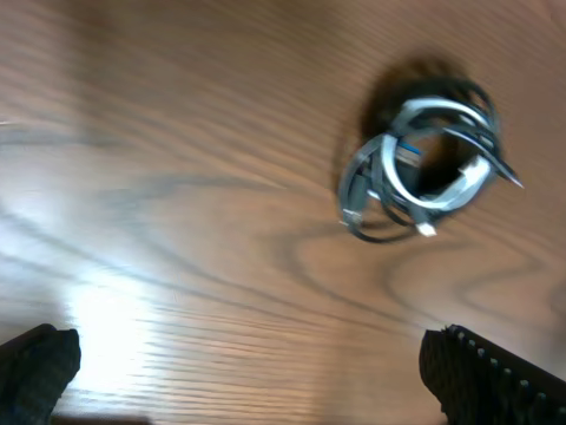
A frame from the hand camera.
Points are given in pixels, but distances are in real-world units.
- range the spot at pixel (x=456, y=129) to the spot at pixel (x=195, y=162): 6.3 inches
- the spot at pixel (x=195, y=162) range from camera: 8.9 inches
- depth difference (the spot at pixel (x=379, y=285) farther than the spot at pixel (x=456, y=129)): 3.0 inches
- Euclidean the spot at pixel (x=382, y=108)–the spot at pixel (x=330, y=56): 2.1 inches
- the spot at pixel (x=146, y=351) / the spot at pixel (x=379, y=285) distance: 7.3 inches
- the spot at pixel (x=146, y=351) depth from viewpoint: 9.9 inches
